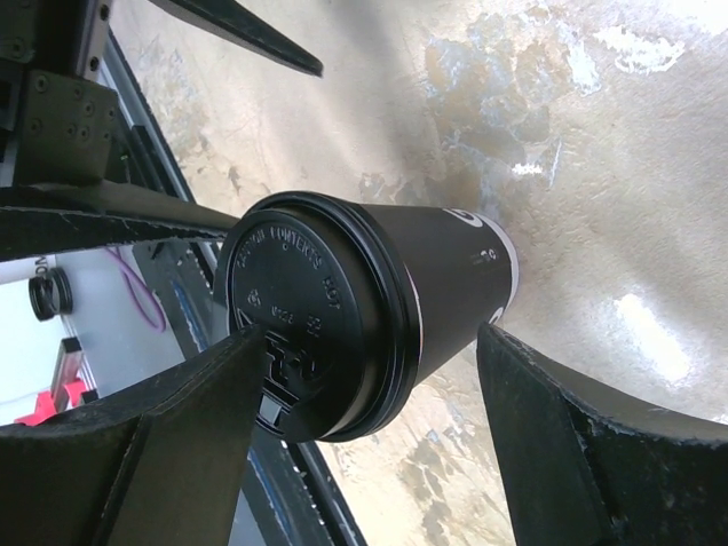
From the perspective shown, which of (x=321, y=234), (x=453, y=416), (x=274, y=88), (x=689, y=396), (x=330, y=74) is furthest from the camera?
(x=274, y=88)

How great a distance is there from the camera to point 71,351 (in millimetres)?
824

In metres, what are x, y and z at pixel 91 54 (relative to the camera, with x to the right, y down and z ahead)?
(-0.109, -0.087, 0.181)

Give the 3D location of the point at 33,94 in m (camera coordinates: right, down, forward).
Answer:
(-0.112, -0.060, 0.154)

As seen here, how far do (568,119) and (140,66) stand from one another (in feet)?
1.51

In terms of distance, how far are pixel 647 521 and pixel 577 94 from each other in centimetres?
17.6

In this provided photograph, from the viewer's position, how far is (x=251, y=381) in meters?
0.13

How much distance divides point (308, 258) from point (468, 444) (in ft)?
0.59

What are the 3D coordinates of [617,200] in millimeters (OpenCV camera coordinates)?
(105, -30, 184)

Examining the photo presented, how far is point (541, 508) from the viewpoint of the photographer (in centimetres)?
9.1

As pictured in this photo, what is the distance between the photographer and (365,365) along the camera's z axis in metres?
0.12

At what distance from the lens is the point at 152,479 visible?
0.07 m

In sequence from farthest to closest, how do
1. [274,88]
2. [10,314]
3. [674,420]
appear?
1. [10,314]
2. [274,88]
3. [674,420]

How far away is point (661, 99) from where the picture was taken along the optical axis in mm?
167

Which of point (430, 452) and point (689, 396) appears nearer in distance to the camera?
point (689, 396)

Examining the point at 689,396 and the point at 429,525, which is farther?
the point at 429,525

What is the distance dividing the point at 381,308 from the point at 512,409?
0.04 m

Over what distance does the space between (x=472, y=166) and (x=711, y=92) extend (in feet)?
0.33

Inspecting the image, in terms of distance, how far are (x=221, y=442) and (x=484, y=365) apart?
0.08m

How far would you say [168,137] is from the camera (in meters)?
0.46

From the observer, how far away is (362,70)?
26.7 cm

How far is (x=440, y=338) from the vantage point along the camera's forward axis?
0.483 ft

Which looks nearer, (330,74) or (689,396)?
(689,396)
